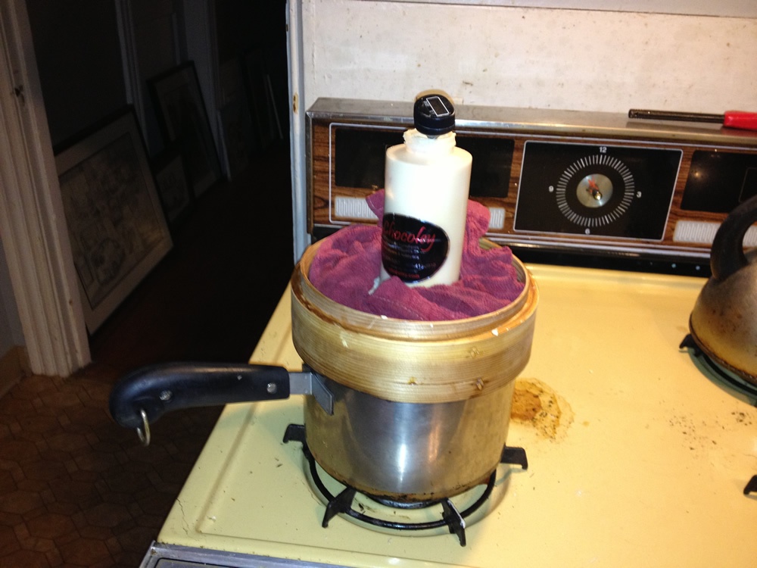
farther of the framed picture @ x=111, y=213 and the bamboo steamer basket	The framed picture.
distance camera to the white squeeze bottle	848 mm.
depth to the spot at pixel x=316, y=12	1270 mm.
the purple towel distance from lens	853 mm.
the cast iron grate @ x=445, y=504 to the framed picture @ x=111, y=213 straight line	1842 mm.
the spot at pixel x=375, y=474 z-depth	890 mm.
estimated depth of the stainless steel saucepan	889 mm.
